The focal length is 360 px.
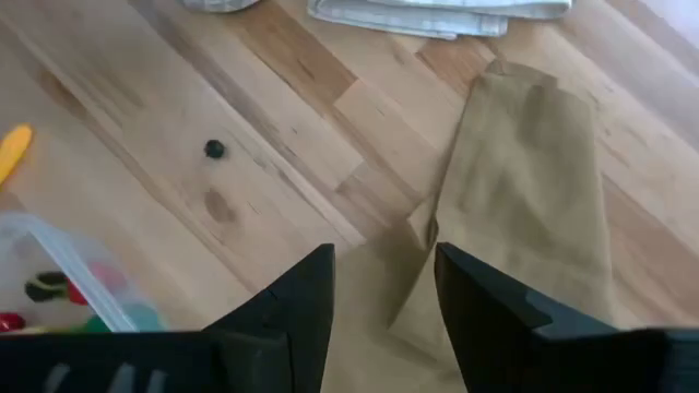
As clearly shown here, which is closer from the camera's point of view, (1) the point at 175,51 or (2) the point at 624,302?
(2) the point at 624,302

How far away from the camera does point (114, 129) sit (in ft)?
0.974

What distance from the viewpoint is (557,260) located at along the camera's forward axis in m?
0.255

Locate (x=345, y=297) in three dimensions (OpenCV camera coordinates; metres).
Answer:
(-0.008, 0.076, 0.268)

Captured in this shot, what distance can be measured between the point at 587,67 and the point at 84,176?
417mm

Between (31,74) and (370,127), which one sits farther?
(31,74)

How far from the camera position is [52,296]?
0.884ft

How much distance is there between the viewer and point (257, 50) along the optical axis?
29.4 cm

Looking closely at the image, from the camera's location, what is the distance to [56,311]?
287mm

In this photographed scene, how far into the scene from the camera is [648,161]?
26.8 centimetres

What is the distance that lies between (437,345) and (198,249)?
0.201 meters

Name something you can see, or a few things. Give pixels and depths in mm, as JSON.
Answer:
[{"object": "brown paper bag", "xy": [524, 164], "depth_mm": 266}, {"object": "dark berry", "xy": [215, 150], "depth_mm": 282}]

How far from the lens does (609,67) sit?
0.904 ft

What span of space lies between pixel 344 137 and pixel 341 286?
0.383ft

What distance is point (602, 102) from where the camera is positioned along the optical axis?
27.4 centimetres

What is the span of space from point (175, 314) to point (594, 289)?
0.317 m

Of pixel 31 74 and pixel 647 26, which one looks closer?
pixel 647 26

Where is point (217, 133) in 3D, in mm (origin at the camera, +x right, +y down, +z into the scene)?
(-114, -52, 291)
